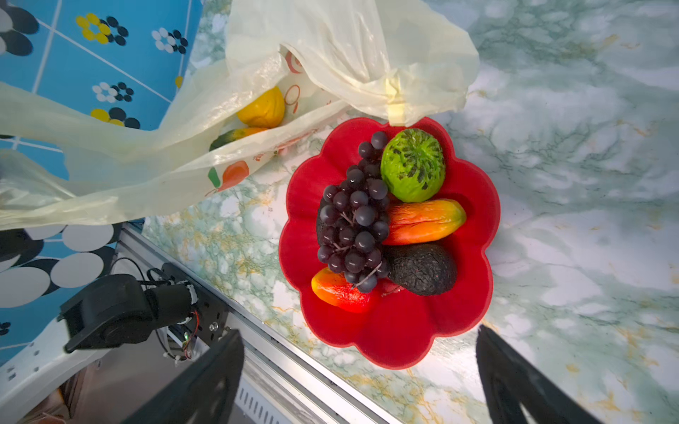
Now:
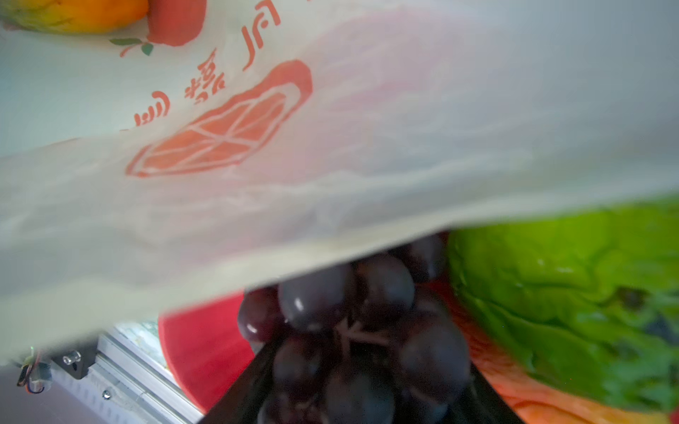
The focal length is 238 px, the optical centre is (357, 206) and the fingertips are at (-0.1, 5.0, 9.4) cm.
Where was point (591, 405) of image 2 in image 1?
[416, 208]
